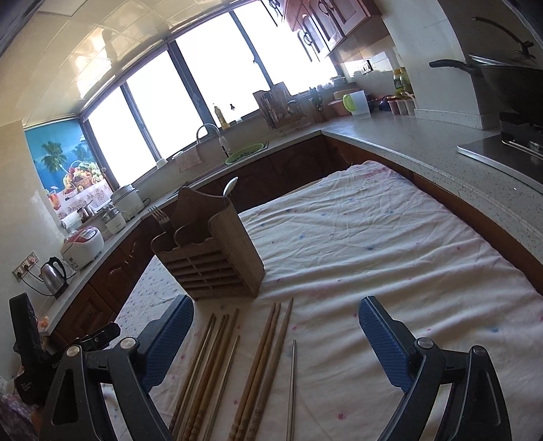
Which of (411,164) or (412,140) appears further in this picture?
(412,140)

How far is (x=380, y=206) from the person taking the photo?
0.381m

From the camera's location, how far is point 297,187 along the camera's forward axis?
139.1cm

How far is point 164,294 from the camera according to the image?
445 millimetres

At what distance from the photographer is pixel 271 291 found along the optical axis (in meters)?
0.319

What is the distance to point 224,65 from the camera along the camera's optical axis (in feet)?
5.401

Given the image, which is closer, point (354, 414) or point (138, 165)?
point (354, 414)

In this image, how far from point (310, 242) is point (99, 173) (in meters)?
2.549

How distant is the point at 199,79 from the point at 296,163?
4.367ft

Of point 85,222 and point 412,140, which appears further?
point 85,222

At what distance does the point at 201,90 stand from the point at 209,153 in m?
0.660

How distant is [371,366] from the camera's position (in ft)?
0.523

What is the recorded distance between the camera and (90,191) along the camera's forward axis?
1.693 meters

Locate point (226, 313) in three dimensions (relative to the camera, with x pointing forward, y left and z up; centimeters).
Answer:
(31.5, 7.0, -14.2)

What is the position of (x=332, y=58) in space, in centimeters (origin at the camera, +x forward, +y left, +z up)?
(157.7, -54.2, 149.2)

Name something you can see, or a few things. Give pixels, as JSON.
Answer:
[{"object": "kettle", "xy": [54, 276]}]

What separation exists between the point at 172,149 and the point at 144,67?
3.304 feet

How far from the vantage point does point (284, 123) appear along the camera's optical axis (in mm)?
1550
